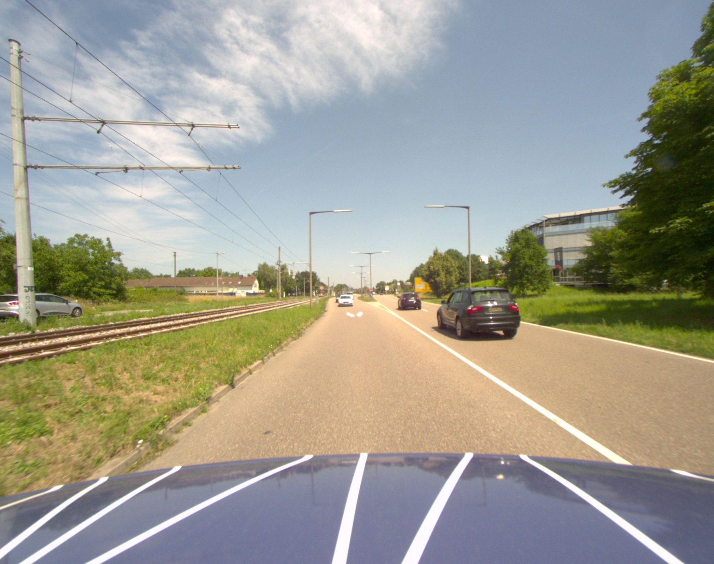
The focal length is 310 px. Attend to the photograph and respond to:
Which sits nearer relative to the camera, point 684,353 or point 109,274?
point 684,353

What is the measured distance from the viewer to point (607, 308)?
1591 centimetres

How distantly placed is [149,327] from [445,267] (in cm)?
5318

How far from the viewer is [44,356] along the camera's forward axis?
7.25 metres

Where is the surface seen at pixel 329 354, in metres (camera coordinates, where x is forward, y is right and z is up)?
(8.86, -0.79, -2.09)

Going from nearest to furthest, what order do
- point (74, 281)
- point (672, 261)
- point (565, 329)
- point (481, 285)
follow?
1. point (672, 261)
2. point (565, 329)
3. point (74, 281)
4. point (481, 285)

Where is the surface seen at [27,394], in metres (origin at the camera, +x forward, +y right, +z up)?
(3.65, -3.83, -1.31)

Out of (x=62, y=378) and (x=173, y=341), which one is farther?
(x=173, y=341)

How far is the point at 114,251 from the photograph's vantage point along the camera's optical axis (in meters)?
40.5

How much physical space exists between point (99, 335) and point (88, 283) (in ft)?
105

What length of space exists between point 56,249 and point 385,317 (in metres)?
37.3

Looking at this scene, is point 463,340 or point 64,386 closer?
point 64,386

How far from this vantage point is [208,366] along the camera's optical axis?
6.24m

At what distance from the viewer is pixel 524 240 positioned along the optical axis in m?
42.3

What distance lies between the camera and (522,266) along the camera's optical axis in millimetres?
40653

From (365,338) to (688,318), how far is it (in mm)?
12136

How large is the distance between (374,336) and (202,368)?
7019 millimetres

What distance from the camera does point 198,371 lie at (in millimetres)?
5782

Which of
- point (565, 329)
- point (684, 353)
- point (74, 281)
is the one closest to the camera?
point (684, 353)

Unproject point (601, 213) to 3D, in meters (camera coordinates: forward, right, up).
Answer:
(57.86, 45.91, 12.74)

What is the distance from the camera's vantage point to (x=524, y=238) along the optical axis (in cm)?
4212

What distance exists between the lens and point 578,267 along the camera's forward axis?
160ft

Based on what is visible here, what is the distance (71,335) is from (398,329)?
40.9 feet
